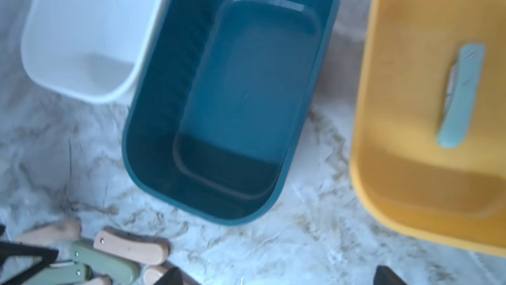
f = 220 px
[request] To end up at the white box at (70,40), should the dark blue box at (153,126) be nudged left or right?
[reply] Left.
[request] With respect to the image's vertical axis, is the white box at (70,40) displaced down or up from the dark blue box at (153,126)?
[reply] Up.
